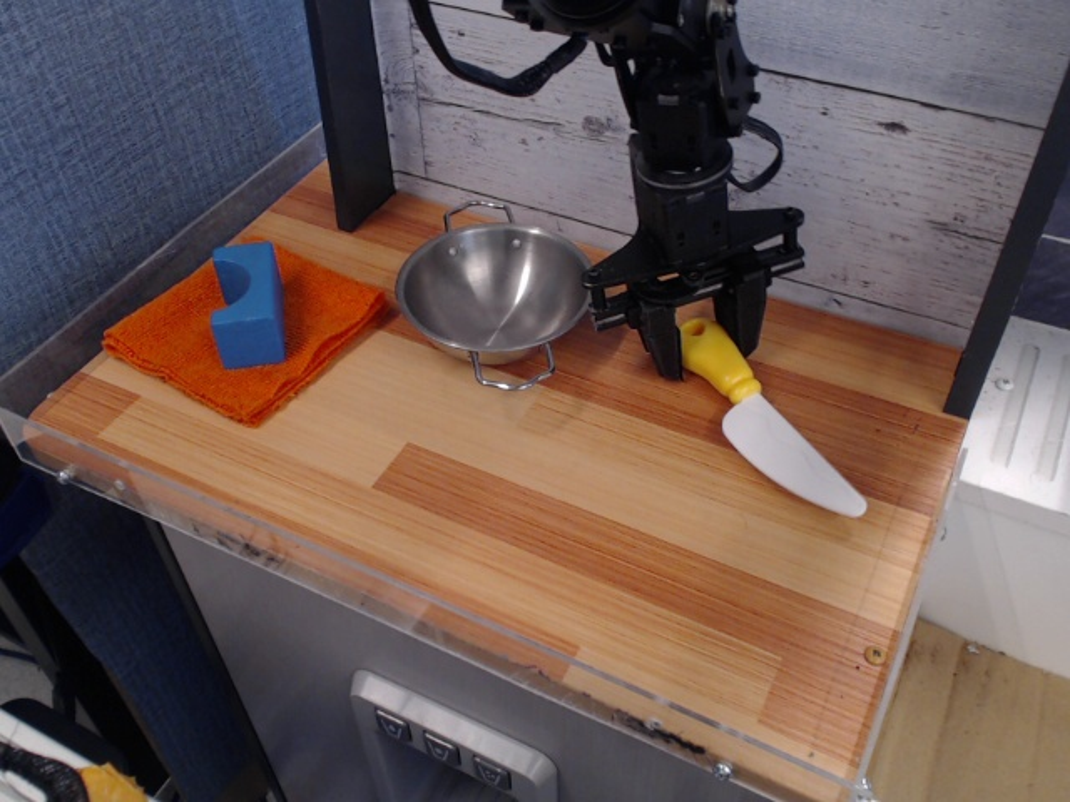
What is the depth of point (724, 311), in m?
0.499
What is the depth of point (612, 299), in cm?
46.6
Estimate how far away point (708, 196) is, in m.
0.424
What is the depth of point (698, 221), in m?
0.432
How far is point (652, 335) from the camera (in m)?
0.463
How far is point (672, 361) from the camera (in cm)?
47.9
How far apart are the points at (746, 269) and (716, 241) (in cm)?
2.5
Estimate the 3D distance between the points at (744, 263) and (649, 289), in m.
0.045
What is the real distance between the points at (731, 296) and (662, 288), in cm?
4.0
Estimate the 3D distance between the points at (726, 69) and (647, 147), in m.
0.047
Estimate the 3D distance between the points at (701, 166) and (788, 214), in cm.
6.8
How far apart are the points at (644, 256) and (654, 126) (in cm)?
6.7
